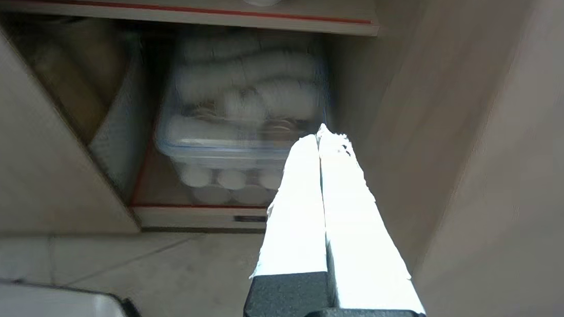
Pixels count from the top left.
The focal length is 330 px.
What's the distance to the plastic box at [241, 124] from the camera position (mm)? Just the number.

618

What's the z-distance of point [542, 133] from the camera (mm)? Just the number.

194

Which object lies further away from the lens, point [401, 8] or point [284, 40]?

point [284, 40]

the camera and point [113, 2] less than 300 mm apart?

no

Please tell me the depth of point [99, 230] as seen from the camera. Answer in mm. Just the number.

701

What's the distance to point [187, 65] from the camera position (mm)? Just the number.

668

